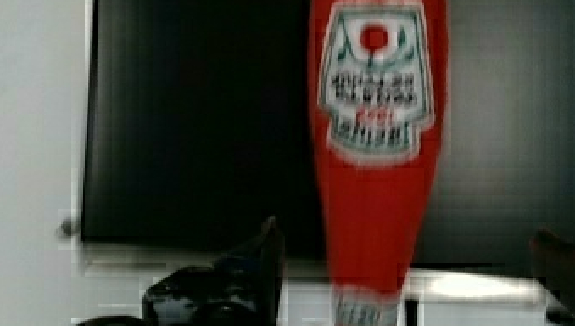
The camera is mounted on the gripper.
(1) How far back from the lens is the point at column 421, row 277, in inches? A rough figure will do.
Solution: Roughly 13 inches.
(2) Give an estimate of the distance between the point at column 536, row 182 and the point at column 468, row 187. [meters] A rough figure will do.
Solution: It's about 0.04 meters.
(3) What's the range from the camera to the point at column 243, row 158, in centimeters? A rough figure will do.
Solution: Maybe 33 centimeters.
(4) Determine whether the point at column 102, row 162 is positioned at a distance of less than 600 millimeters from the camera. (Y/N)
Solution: Y
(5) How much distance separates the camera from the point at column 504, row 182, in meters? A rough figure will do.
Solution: 0.32 meters.
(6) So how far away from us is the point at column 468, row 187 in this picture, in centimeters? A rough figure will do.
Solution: The depth is 32 centimeters.
